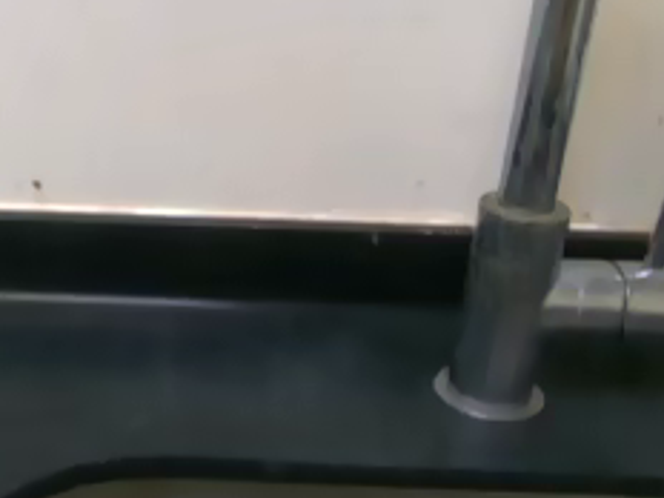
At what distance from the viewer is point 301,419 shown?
41.7cm

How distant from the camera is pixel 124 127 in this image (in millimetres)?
476

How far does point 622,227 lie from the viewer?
1.752 ft

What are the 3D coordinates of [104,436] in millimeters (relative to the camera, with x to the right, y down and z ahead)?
(-98, 80, 390)

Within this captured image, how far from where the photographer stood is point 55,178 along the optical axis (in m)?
0.483

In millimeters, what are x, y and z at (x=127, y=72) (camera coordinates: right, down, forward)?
(-104, -89, 466)

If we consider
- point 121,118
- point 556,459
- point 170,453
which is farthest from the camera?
point 121,118

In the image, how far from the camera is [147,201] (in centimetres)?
49.3

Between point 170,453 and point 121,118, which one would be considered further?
point 121,118

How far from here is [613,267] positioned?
43.1cm

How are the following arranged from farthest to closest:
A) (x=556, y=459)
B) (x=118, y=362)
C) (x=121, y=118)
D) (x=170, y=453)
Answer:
1. (x=121, y=118)
2. (x=118, y=362)
3. (x=556, y=459)
4. (x=170, y=453)

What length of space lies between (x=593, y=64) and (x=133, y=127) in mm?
232

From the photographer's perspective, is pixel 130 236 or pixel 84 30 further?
pixel 130 236

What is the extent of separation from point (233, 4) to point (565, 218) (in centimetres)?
18.5

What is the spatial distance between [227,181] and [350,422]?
14.8 cm

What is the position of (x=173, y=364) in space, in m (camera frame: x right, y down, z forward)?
(-0.078, 0.056, 0.448)

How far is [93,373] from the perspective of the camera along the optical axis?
1.421ft

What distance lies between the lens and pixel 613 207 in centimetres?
53.0

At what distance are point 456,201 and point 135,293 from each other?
6.92 inches

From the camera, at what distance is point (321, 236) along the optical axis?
496mm

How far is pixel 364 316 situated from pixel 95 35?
202mm

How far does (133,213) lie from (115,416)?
0.128 m
